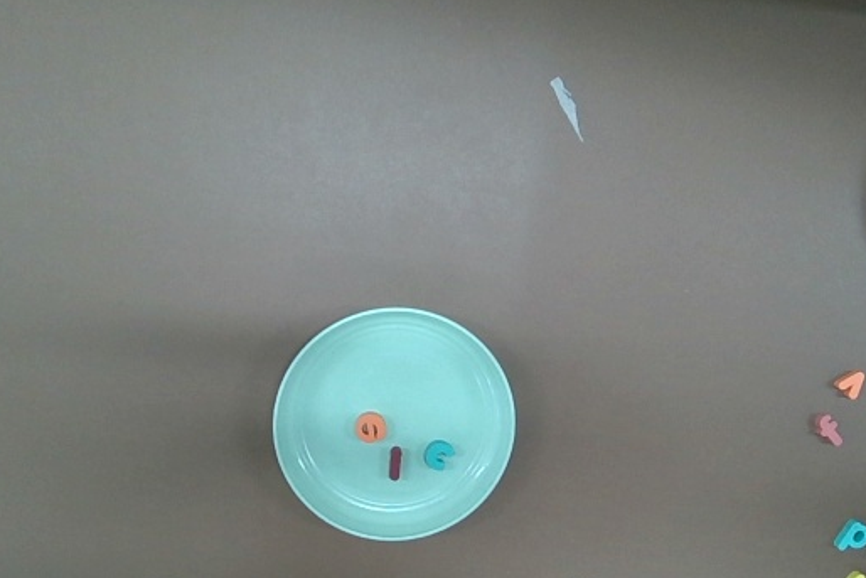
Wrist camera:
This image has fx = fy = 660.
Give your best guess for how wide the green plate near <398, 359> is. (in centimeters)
20
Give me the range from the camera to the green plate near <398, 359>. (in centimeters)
55
